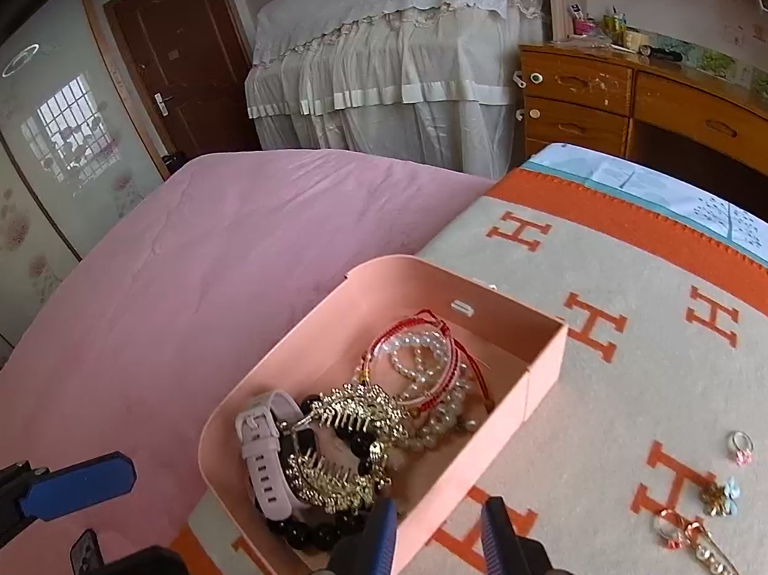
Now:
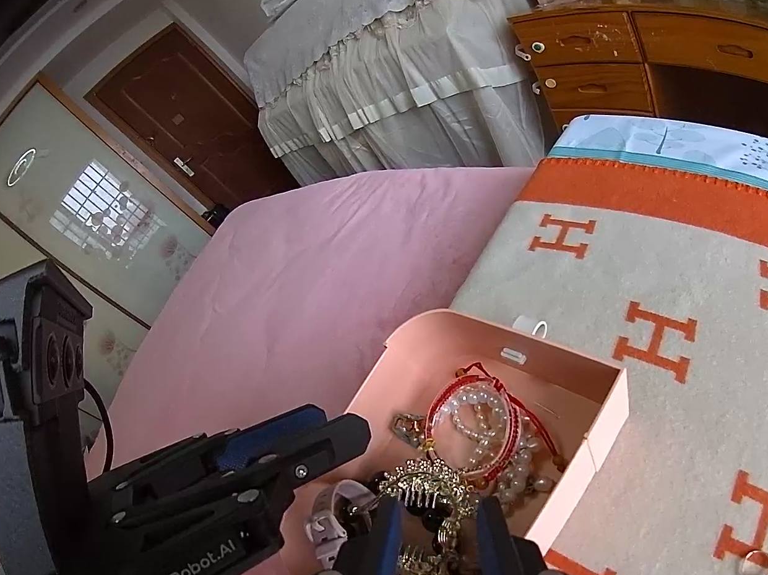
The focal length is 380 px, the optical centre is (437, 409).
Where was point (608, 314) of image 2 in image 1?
[549, 298]
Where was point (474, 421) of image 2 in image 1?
[412, 363]
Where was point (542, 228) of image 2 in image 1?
[502, 221]
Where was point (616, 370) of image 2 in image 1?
[559, 325]
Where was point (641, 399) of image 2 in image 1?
[570, 368]
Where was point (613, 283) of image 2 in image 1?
[558, 276]
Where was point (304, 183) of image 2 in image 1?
[270, 149]
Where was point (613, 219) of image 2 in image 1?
[567, 228]
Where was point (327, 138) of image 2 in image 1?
[305, 111]
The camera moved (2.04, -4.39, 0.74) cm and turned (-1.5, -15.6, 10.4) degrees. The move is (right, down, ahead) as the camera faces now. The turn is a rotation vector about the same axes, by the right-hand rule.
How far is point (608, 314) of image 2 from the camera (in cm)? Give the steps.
Match in image 1: (549, 298)
Lens distortion: too large to triangulate
Depth by eye ≈ 21.2 cm
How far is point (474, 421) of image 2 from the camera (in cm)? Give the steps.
Match in image 1: (412, 363)
Lens distortion: small
With the camera's turn undone = (412, 363) rotated by (1.5, 15.6, -10.4) degrees = (507, 348)
Parallax in y = 348 − 421 = -73 px
Pixels from centre = 348 − 409 = -61 px
Depth = (focal length × move down − pixels from centre × move ahead) ÷ parallax = (380 × (-4.39) − (-61) × 0.74) ÷ (-73) = (-1668.2 − (-45.14)) ÷ (-73) = -1623.06 ÷ (-73) = 22.2 cm
